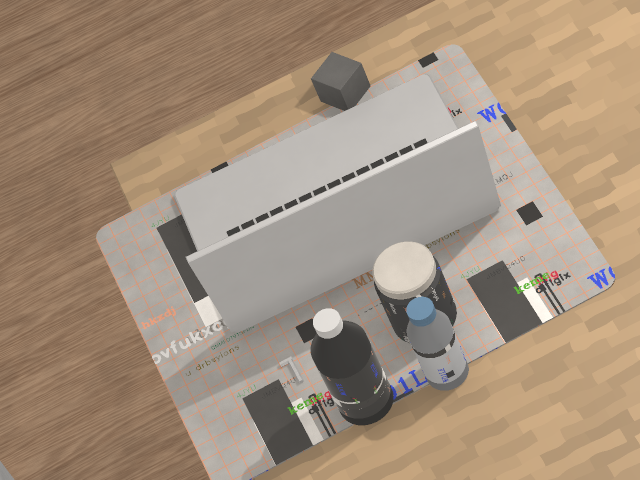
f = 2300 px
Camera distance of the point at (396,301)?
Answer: 8 feet
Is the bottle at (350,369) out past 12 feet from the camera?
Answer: no
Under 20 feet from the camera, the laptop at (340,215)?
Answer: yes
